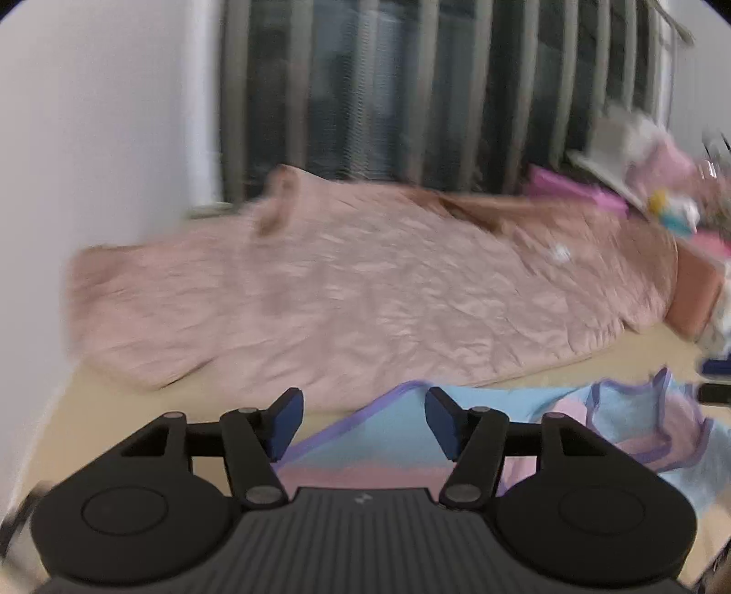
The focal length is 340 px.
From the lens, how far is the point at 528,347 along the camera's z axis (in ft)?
1.149

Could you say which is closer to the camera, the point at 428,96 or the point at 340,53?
the point at 340,53

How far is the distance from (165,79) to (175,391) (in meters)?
0.566

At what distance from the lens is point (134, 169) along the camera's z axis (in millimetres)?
408

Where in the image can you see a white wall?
(92, 137)

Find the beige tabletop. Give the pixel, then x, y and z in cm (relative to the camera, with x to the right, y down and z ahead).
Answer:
(114, 402), at (-24.6, 8.9, 26.2)

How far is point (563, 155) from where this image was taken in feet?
2.440

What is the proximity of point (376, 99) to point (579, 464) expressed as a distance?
767 millimetres

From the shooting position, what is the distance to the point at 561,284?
1.564 ft

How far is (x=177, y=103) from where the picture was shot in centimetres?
53.0

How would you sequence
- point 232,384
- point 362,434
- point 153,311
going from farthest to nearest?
point 153,311 > point 232,384 > point 362,434

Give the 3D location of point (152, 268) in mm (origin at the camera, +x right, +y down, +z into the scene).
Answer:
(-321, -65, 445)

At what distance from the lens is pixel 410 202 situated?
0.739 m

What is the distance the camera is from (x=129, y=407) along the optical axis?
0.854 ft

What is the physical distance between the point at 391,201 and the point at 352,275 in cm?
33.8

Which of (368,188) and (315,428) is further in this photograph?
(368,188)

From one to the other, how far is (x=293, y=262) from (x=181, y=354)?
0.737 feet

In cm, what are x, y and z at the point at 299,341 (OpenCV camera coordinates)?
(-6.6, 3.0, 34.0)

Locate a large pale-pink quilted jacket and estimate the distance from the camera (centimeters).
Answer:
[366,293], 42.8 centimeters

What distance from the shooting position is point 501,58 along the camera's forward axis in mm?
655
